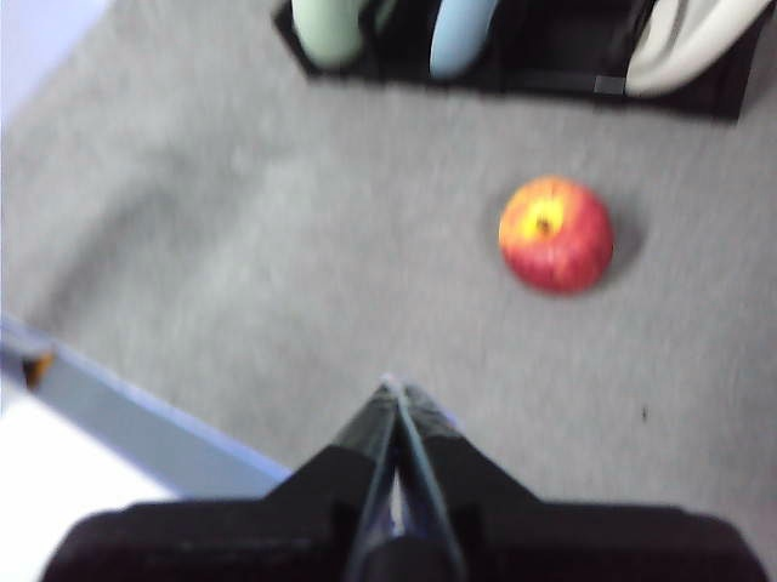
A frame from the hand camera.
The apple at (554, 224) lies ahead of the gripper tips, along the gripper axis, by 20.9 cm.
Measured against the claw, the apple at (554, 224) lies right.
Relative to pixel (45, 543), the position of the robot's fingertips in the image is higher.
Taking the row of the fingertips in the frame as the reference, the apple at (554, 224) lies above it.
